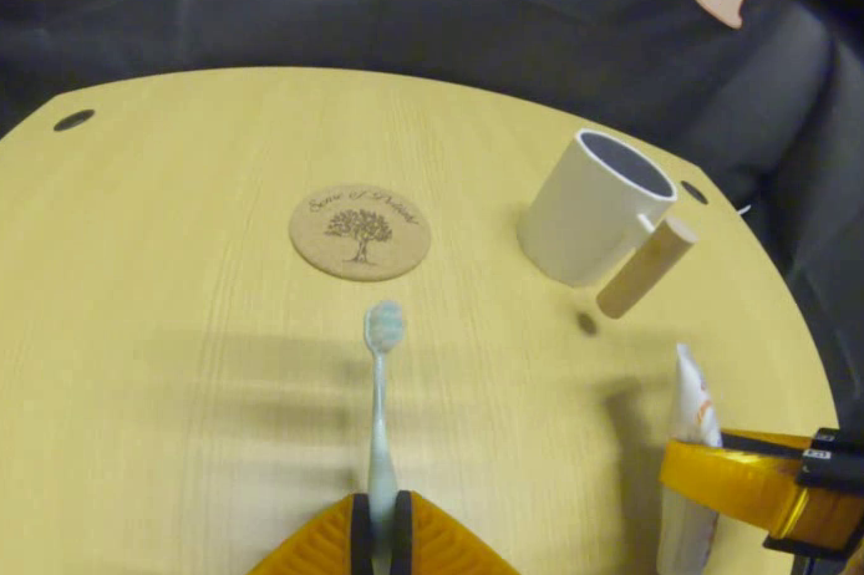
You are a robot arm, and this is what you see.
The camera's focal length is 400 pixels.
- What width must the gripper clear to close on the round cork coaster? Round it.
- 0.10 meters.
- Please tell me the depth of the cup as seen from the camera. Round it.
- 0.20 meters.
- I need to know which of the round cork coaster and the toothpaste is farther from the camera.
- The round cork coaster.
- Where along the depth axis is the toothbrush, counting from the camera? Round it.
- 0.18 meters.
